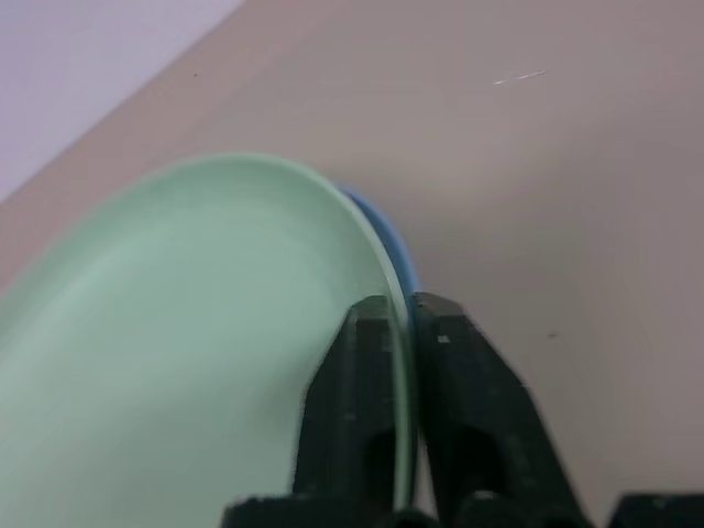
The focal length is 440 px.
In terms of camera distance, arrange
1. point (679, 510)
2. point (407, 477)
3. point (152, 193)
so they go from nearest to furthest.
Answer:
point (679, 510), point (407, 477), point (152, 193)

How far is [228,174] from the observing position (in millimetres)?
152

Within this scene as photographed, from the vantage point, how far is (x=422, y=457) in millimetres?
79

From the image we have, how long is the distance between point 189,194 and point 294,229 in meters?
0.053

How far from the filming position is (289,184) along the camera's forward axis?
0.136 meters

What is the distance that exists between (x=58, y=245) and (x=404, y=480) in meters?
0.176

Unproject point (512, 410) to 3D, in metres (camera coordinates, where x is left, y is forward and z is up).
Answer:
(-0.026, 0.067, -0.023)

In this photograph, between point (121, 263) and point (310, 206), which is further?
point (121, 263)

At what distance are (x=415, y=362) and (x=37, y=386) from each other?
0.169 metres

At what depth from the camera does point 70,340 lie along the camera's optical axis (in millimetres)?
177

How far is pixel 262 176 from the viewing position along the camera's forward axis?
143 millimetres

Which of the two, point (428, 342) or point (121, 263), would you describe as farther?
point (121, 263)

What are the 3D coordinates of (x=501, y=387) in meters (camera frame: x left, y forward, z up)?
(-0.025, 0.069, -0.020)

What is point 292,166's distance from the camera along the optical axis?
134mm

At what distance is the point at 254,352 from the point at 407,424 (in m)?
0.066

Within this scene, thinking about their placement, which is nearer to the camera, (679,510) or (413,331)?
(679,510)

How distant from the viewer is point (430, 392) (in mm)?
74

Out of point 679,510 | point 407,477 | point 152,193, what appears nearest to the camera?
point 679,510

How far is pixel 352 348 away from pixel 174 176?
12.2cm

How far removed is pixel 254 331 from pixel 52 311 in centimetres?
10.9

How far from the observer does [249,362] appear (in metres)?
0.130

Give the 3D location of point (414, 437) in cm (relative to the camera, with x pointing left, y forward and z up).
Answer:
(-1.2, 7.7, -3.1)

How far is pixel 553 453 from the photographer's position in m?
0.063
